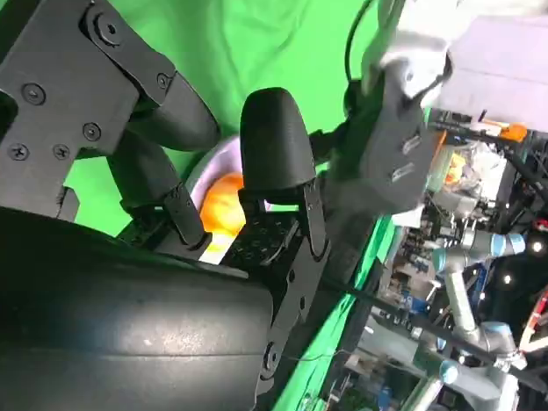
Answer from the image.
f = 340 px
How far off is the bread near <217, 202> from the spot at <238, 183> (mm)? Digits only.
31

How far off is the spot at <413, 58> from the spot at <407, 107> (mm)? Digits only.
31

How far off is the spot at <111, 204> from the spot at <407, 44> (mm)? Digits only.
233

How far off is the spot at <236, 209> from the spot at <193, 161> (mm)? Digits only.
60

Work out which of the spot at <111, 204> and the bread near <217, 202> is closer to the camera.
spot at <111, 204>

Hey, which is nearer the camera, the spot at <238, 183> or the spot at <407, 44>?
spot at <407, 44>

